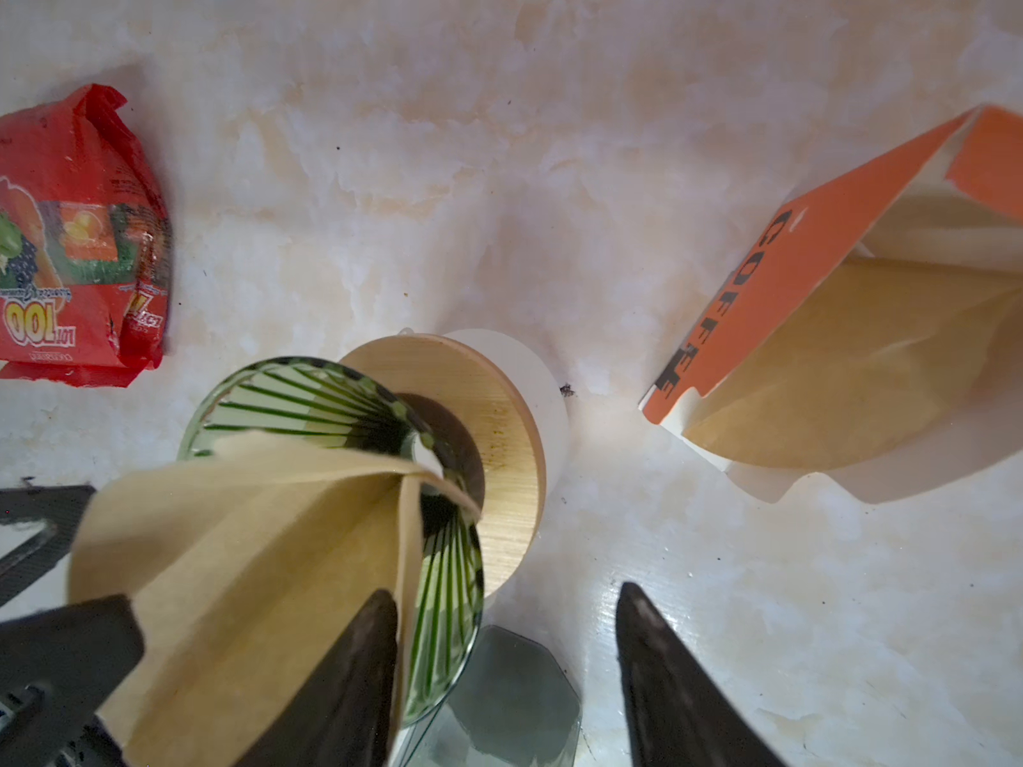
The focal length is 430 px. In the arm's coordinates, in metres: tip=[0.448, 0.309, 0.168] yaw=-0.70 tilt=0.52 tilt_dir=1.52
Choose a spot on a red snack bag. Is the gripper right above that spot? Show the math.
Red snack bag: pixel (62, 201)
Spot straight below the gripper: (588, 444)
Error right in the picture ≈ -0.325 m
Error up in the picture ≈ 0.137 m
Picture right, in the arm's axes = (cos(yaw), sin(yaw)) = (cos(-0.70), sin(-0.70)) = (0.765, -0.644)
Picture up, in the arm's axes = (-sin(yaw), cos(yaw)) = (0.644, 0.765)
Move = error right * picture right + error up * picture up = -0.325 * (0.765, -0.644) + 0.137 * (0.644, 0.765) = (-0.160, 0.314) m
Goal = tip + move = (0.448, 0.309) + (-0.160, 0.314) = (0.288, 0.623) m
Length of the move = sqrt((-0.160)^2 + 0.314^2) = 0.352 m
Lined up (within 0.02 m)? 0.352 >= 0.02, so no
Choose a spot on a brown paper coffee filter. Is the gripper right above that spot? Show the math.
Brown paper coffee filter: pixel (906, 376)
Spot straight below the gripper: (588, 444)
Error right in the picture ≈ 0.100 m
Error up in the picture ≈ 0.045 m
Picture right, in the arm's axes = (cos(yaw), sin(yaw)) = (cos(-0.70), sin(-0.70)) = (0.765, -0.644)
Picture up, in the arm's axes = (-sin(yaw), cos(yaw)) = (0.644, 0.765)
Move = error right * picture right + error up * picture up = 0.100 * (0.765, -0.644) + 0.045 * (0.644, 0.765) = (0.105, -0.030) m
Goal = tip + move = (0.448, 0.309) + (0.105, -0.030) = (0.553, 0.279) m
Length of the move = sqrt(0.105^2 + (-0.030)^2) = 0.109 m
Lined up (within 0.02 m)? 0.109 >= 0.02, so no
